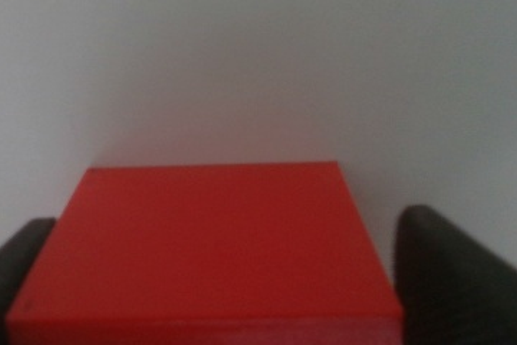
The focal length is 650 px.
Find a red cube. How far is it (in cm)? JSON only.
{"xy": [207, 249], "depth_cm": 10.2}
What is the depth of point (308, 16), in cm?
12.7
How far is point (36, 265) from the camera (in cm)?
9.9
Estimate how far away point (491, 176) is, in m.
0.136
